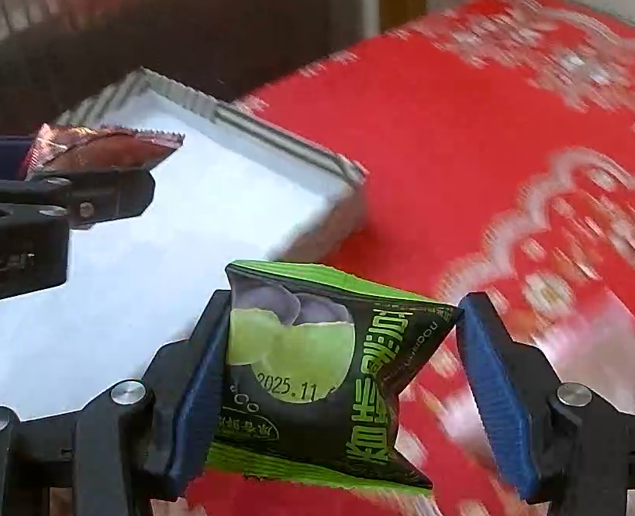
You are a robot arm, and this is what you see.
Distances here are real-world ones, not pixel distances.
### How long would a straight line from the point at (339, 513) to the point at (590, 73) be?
17 in

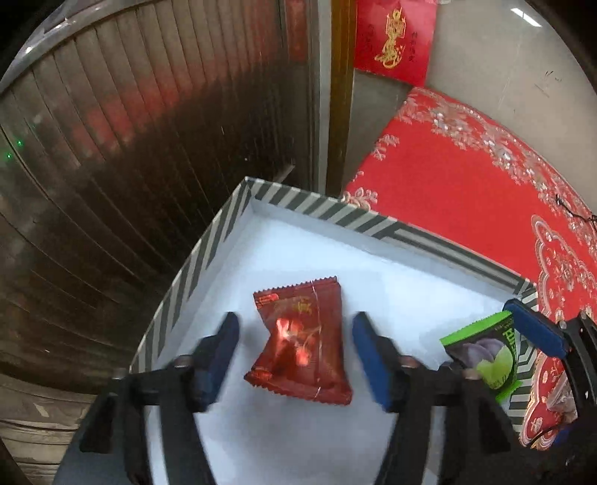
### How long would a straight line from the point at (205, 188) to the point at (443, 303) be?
12 in

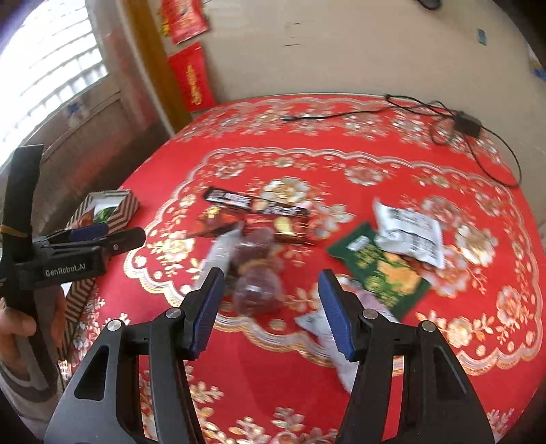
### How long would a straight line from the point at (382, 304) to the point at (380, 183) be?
6 in

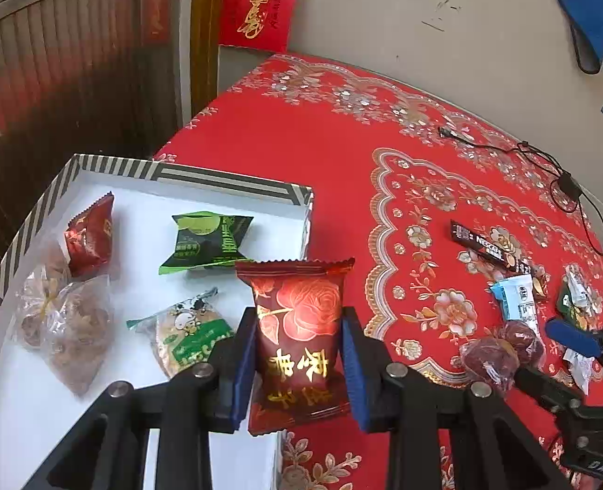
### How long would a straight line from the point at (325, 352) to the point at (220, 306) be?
4 in

